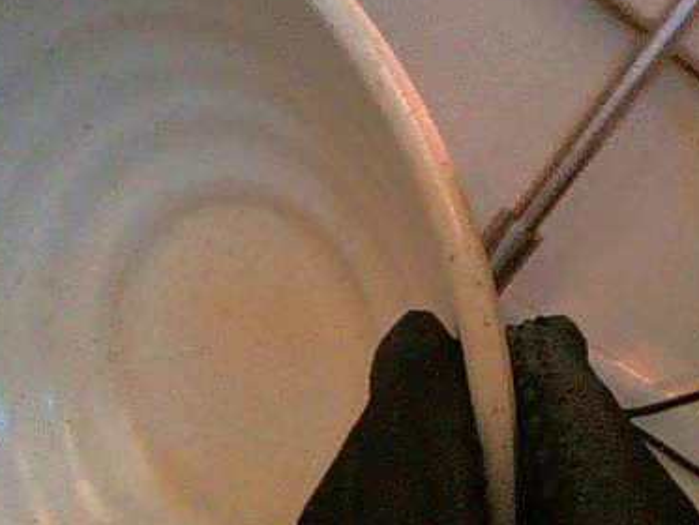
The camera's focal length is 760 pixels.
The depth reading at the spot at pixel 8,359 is 173 millimetres.
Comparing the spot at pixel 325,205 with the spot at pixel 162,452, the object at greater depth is the spot at pixel 162,452.
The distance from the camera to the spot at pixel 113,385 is 169 millimetres.
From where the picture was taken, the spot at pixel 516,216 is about 378 millimetres away.
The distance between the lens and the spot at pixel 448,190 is 71 millimetres.
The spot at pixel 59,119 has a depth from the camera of 153 millimetres.
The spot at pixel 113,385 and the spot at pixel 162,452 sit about 19 millimetres from each other.
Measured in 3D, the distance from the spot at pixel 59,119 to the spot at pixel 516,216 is 266 millimetres.
